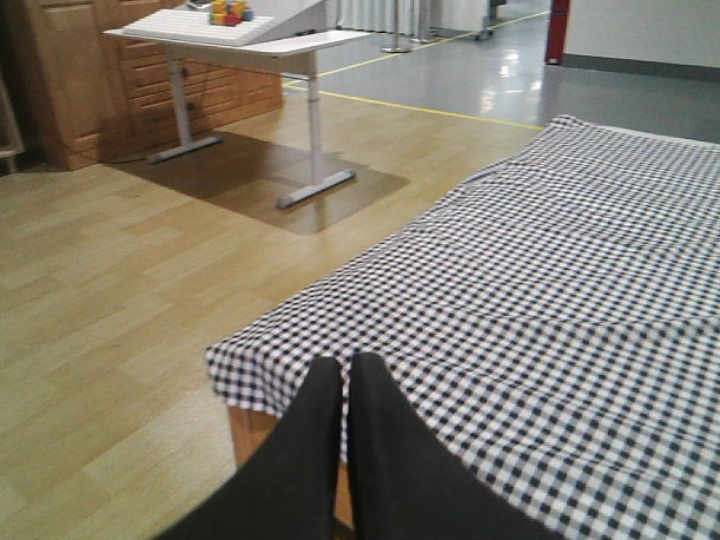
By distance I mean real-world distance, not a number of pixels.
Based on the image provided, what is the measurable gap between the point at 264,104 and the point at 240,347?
11.007 ft

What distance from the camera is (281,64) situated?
2389 millimetres

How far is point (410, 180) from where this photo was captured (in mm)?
2858

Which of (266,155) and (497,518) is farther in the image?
(266,155)

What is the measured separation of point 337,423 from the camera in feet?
0.294

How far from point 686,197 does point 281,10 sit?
1.902 m

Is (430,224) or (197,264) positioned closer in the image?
(430,224)

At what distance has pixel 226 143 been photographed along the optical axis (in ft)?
11.227

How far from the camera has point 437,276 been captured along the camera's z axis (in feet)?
3.431

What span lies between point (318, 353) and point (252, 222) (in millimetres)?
1668

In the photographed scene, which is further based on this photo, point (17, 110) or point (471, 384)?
point (17, 110)

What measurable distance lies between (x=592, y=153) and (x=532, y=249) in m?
0.610

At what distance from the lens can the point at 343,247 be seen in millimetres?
2243

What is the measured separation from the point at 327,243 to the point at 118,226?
35.07 inches

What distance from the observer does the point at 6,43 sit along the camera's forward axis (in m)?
2.814

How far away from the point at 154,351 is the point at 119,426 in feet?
0.961

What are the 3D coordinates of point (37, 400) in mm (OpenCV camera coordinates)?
(-831, 335, 1510)

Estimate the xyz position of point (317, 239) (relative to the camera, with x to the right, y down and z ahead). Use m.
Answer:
(-0.167, -0.118, 2.298)

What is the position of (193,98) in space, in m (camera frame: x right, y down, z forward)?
(-1.002, -1.036, 3.484)

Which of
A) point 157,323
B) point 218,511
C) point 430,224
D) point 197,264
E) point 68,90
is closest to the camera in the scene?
point 218,511

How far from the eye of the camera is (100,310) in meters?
1.868

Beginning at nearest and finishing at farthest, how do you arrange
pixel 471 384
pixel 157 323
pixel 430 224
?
pixel 471 384
pixel 430 224
pixel 157 323

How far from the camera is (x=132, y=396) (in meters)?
1.517
